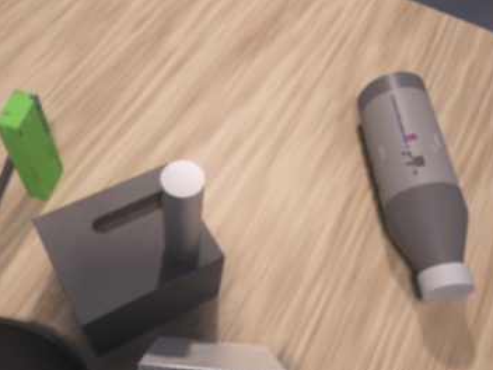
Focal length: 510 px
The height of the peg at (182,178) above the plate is 6 cm.
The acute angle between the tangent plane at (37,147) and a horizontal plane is 90°.
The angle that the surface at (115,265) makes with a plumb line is 90°.
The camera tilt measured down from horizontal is 56°.
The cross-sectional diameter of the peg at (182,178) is 2 cm.
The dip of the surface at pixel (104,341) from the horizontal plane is 90°.
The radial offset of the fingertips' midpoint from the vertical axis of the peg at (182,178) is 11 cm.
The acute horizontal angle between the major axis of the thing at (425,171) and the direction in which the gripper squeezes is 86°.
